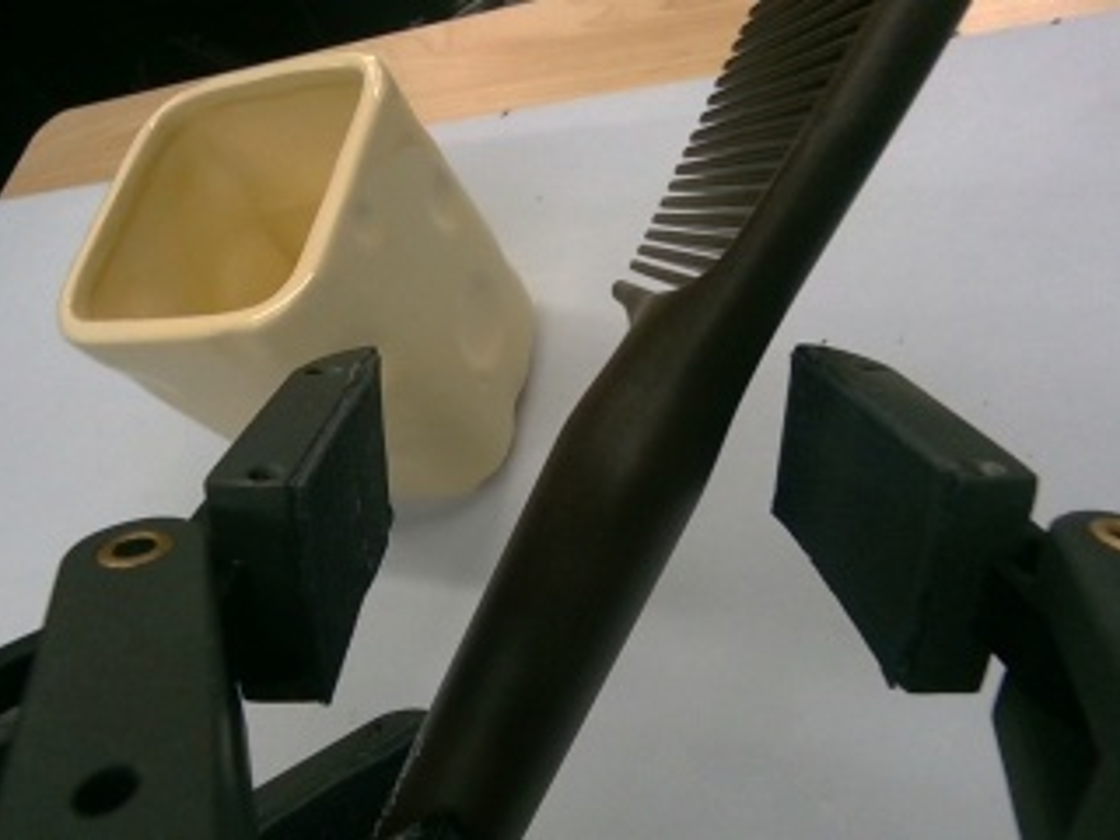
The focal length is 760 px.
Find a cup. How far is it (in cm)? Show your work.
Pixel: (215, 239)
Opposite edges: (124, 164), (530, 354)
Apparent span = √((530 − 124)² + (354 − 164)²) = 448 px
Physical span ≈ 12.7 cm
Depth = focal length × physical span / apparent span = 760 × 12.7 / 448 = 21.5 cm
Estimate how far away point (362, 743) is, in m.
0.11
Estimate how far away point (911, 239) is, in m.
0.23
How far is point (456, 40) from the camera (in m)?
0.40
